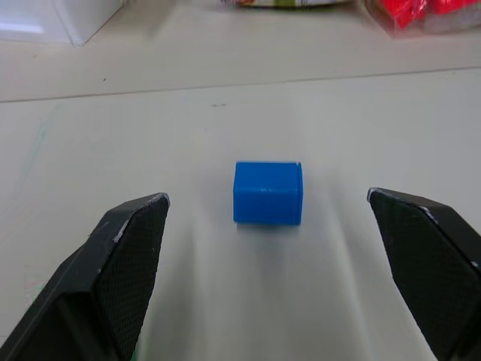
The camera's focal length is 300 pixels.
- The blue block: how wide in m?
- 0.030 m
